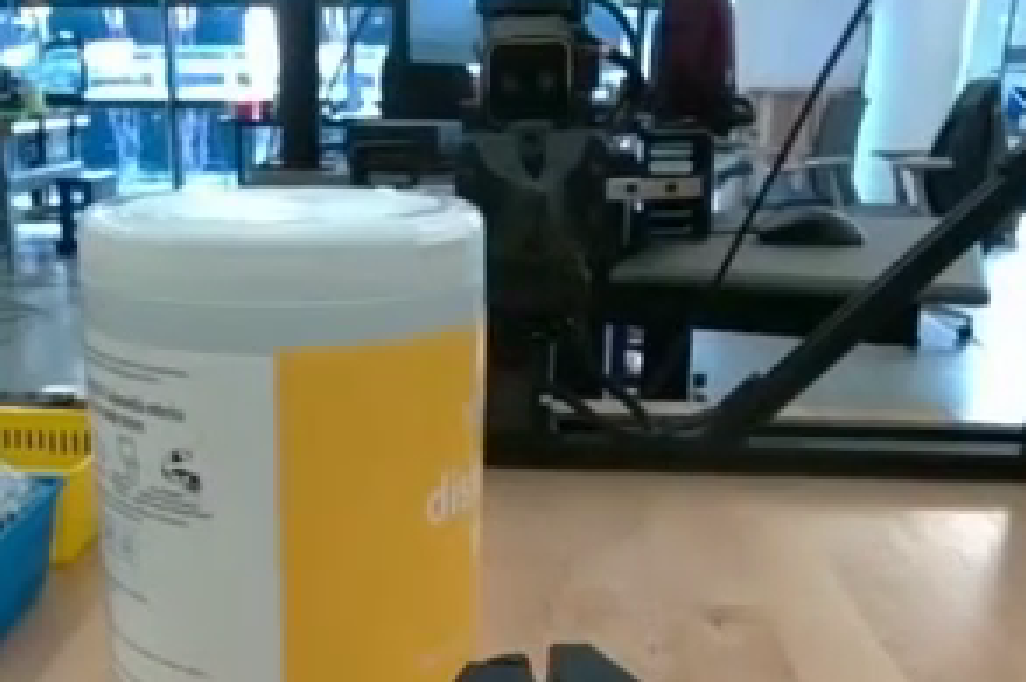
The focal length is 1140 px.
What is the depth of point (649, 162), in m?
0.577
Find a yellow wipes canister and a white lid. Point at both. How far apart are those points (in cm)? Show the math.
Yellow wipes canister: pixel (285, 299), depth: about 25.7 cm
White lid: pixel (208, 246), depth: about 25.6 cm
Gap in the image plane: about 2.1 cm
Depth gap = 25.7 - 25.6 = 0.1 cm
Distance = sqrt(gap in the image plane^2 + depth gap^2) = sqrt(2.1^2 + 0.1^2) = 2.1 cm
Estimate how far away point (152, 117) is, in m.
4.416
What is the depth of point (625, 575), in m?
0.594
